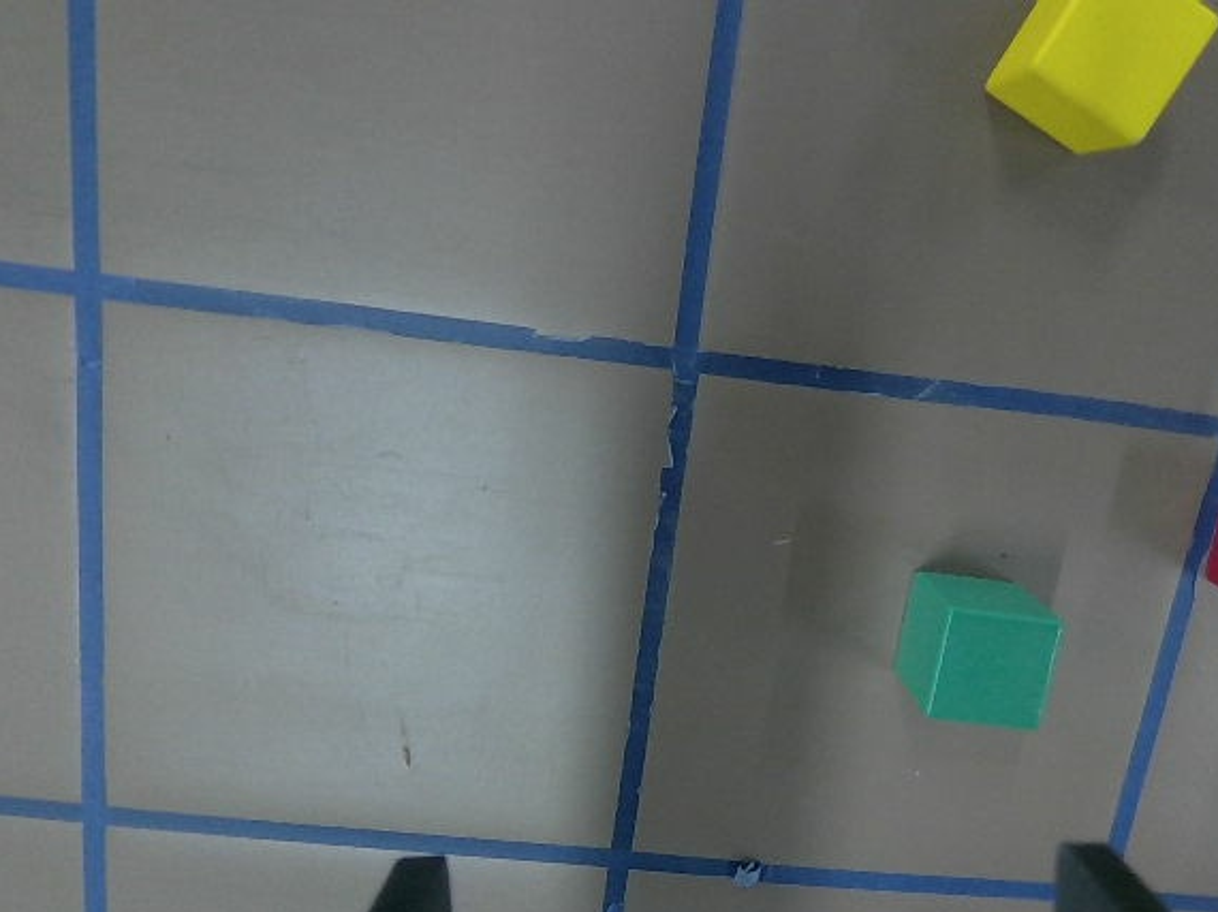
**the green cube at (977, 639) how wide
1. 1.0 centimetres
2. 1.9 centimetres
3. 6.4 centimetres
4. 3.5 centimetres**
3.

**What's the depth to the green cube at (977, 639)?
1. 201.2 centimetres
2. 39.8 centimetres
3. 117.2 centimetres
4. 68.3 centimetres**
2.

